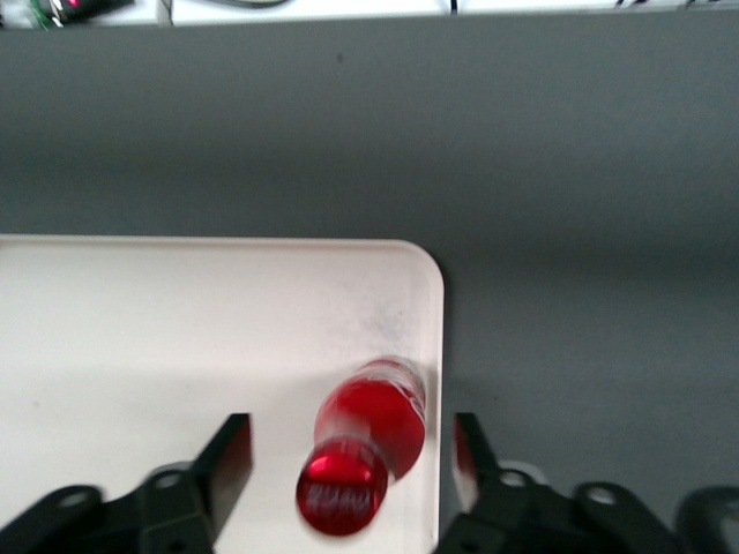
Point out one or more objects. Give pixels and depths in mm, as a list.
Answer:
- bottle (364, 441): 170 mm
- tray (174, 347): 329 mm

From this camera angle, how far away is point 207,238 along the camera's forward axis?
1.102 ft

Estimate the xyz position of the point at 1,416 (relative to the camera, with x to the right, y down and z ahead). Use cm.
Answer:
(-28.3, 10.5, 33.5)

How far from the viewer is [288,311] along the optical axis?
1.066ft

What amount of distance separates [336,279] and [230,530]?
19.3 cm

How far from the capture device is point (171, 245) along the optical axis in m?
0.34

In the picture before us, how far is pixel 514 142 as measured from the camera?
0.32 meters

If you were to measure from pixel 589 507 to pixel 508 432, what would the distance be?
0.740 feet

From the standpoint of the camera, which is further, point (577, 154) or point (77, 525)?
point (577, 154)

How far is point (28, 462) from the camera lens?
1.079ft

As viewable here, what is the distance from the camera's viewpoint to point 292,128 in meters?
0.34

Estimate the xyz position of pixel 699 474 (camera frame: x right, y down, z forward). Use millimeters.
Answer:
(214, 130, 291)

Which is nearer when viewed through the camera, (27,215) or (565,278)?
(565,278)

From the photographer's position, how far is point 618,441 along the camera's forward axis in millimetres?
297

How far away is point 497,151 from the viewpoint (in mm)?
324

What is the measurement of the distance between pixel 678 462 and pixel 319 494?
265 millimetres

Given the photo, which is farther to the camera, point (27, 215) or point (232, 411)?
point (27, 215)

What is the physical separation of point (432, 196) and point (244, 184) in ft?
0.47
